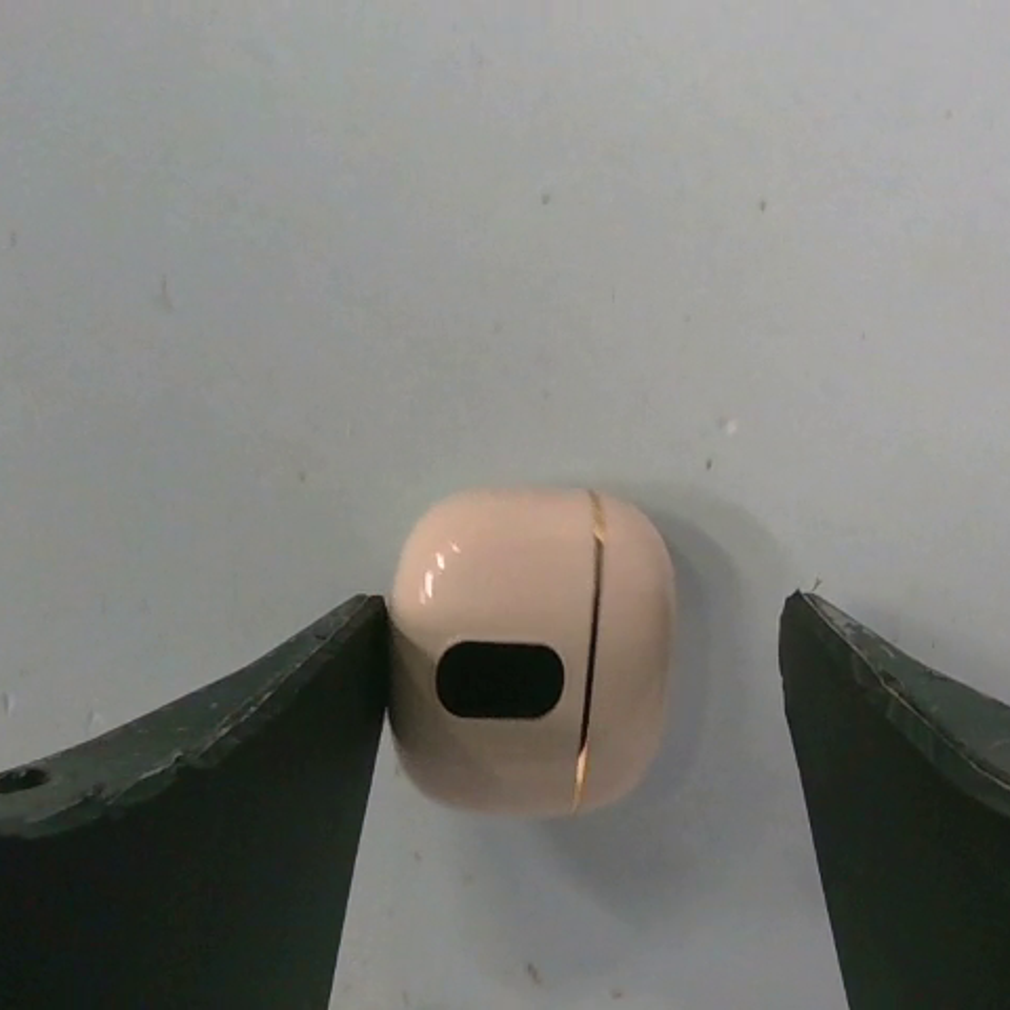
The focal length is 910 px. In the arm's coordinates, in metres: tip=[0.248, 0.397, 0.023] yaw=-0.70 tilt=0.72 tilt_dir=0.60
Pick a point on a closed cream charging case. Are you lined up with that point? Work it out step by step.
Closed cream charging case: at (531, 649)
Going straight down, the gripper lands at: (583, 612)
Gap right in the picture: about -0.011 m
Gap up in the picture: about 0.001 m
Picture right, in the arm's axes = (cos(yaw), sin(yaw)) = (cos(-0.70), sin(-0.70)) = (0.765, -0.644)
Picture up, in the arm's axes = (-sin(yaw), cos(yaw)) = (0.644, 0.765)
Move = gap right * picture right + gap up * picture up = -0.011 * (0.765, -0.644) + 0.001 * (0.644, 0.765) = (-0.008, 0.008) m
New position = tip + move = (0.248, 0.397) + (-0.008, 0.008) = (0.240, 0.405) m
Length of the move = sqrt((-0.008)^2 + 0.008^2) = 0.011 m
Lined up (within 0.02 m)? 0.011 < 0.02, so yes
